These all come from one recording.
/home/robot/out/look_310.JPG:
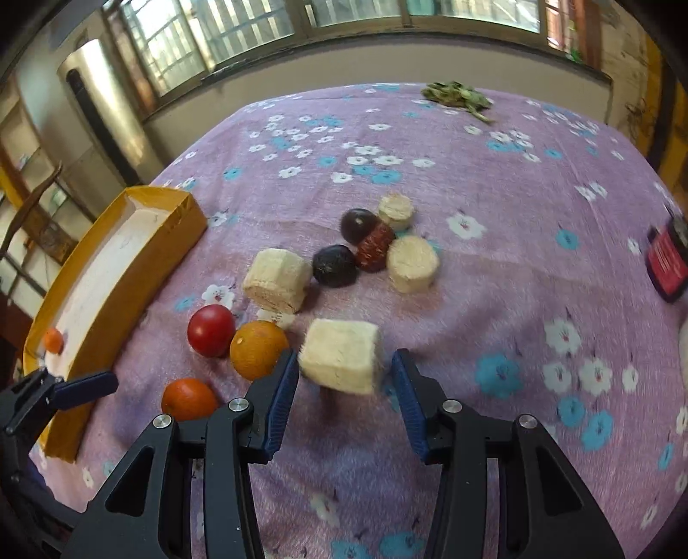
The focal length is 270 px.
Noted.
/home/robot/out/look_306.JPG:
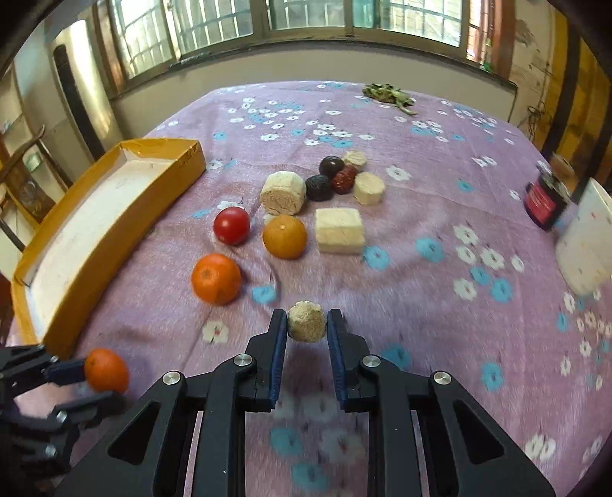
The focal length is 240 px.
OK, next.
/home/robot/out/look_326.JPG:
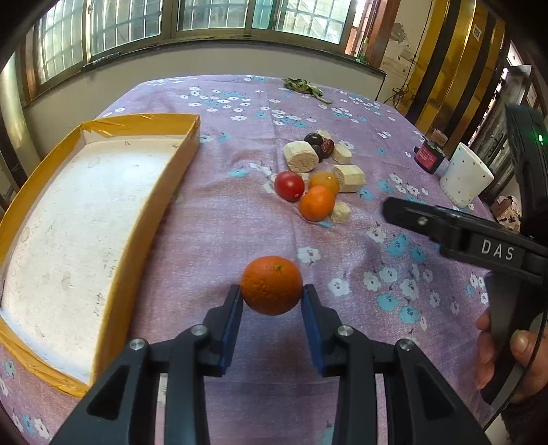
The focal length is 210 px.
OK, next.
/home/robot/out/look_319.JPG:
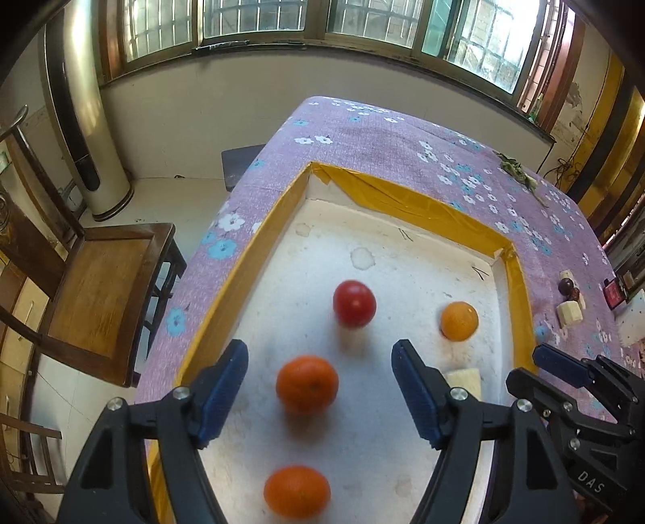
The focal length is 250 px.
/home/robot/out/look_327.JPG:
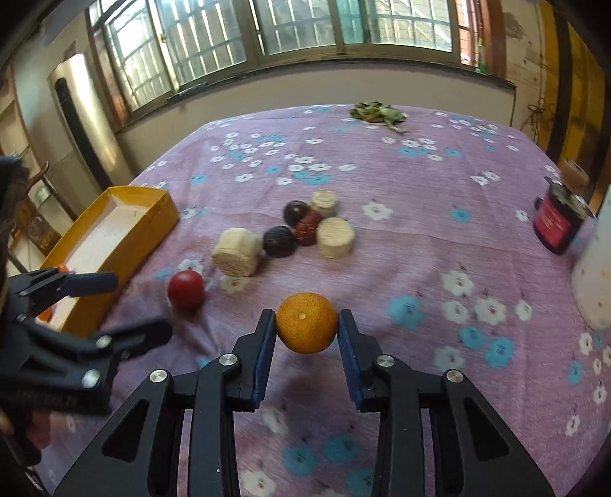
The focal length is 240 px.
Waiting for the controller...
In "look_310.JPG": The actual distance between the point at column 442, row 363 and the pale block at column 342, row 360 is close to 5.3 centimetres.
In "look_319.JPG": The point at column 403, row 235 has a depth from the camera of 23.1 centimetres.
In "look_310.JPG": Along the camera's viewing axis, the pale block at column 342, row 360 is 10.3 centimetres out.
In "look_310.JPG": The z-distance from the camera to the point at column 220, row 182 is 28.3 centimetres.
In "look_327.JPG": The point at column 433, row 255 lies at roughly 16.5 centimetres from the camera.
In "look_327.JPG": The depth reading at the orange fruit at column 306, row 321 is 10.5 centimetres.
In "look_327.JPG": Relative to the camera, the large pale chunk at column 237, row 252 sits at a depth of 16.0 centimetres.
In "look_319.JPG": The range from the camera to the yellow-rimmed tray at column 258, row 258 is 16.6 centimetres.
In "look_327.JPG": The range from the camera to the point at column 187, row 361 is 14.0 centimetres.
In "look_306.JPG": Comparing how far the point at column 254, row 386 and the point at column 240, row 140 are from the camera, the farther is the point at column 240, row 140.
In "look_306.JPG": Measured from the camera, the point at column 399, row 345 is 13.2 centimetres away.
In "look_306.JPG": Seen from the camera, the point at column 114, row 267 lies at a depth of 17.6 centimetres.
